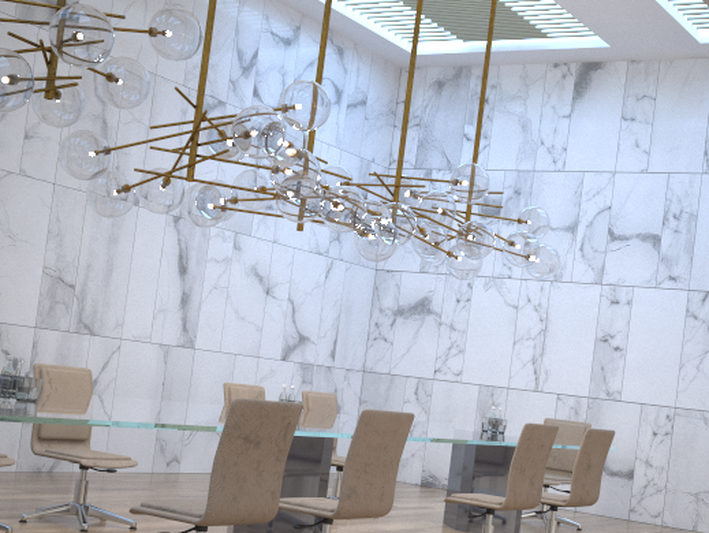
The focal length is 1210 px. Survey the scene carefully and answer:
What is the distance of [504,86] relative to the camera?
14.2 m

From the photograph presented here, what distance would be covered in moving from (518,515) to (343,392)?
4770mm

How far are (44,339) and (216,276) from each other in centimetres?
223

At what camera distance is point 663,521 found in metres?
12.3

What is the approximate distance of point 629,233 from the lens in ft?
42.8

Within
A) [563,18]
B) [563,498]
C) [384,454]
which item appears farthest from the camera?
[563,18]

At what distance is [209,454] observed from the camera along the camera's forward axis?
12570mm

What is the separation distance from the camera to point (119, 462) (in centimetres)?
789

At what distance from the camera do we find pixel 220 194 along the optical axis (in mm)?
7748

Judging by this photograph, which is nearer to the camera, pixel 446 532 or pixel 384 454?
pixel 384 454

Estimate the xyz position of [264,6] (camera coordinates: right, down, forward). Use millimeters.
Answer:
(-919, -2692, 12965)

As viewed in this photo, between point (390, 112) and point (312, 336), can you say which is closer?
point (312, 336)

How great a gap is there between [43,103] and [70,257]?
4.37 metres

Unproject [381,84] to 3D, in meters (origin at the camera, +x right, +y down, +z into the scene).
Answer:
(0.34, -2.18, 14.77)

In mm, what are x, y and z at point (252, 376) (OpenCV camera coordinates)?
(-1088, 1179, 13058)

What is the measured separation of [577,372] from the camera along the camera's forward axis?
13.1 metres

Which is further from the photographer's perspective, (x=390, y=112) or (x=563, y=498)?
(x=390, y=112)

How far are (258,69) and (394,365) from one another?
3878 mm

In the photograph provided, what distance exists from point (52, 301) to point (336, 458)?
2.87 metres

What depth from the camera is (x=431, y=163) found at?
1465 centimetres

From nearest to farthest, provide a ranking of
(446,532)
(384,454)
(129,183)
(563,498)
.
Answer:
(384,454)
(129,183)
(563,498)
(446,532)

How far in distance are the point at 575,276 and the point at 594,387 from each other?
126cm

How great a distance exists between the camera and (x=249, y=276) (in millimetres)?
12953
